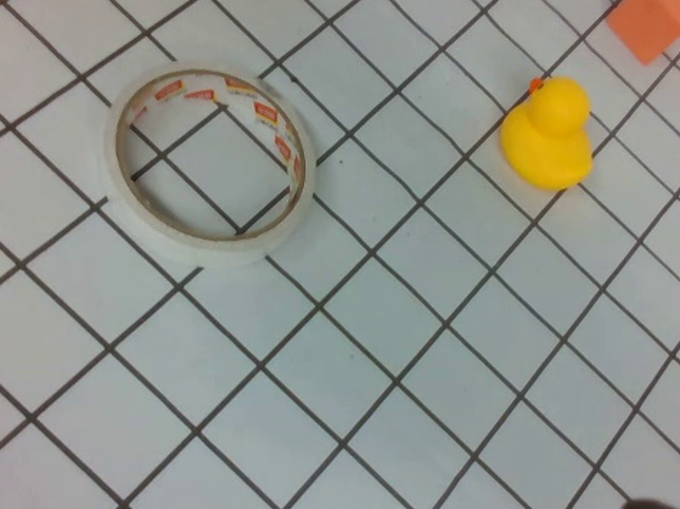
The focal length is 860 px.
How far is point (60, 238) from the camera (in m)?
0.353
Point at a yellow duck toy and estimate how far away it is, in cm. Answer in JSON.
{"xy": [544, 136], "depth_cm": 42.6}
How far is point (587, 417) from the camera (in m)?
0.410
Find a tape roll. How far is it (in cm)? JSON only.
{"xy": [187, 83], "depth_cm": 38.4}
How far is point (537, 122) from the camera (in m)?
0.425
